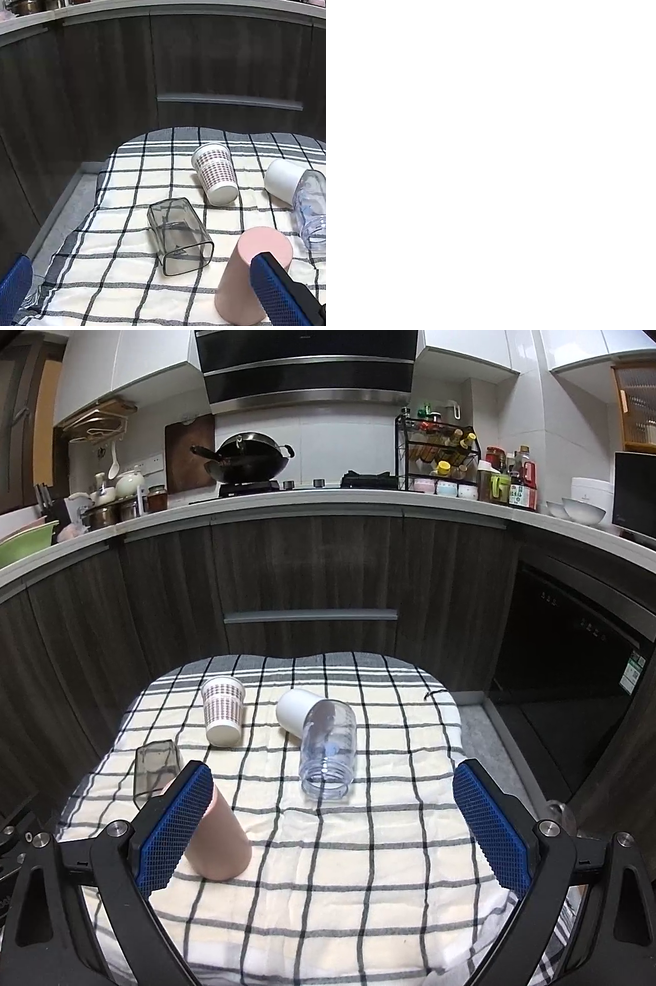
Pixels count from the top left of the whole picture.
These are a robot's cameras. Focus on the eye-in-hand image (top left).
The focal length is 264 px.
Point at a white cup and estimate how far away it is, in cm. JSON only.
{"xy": [283, 179], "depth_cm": 39.0}
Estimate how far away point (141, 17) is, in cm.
82.5
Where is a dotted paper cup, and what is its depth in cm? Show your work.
Location: (215, 174)
Edges: (199, 180), (234, 169)
Apparent span = √((234 − 199)² + (180 − 169)²) = 37 px
Physical span ≈ 6.3 cm
Distance from the camera = focal length × physical span ÷ apparent span = 264 × 6.3 ÷ 37 = 45.0 cm
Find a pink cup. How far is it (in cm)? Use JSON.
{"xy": [238, 282], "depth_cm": 23.4}
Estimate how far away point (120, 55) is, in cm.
93.5
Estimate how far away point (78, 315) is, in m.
0.294
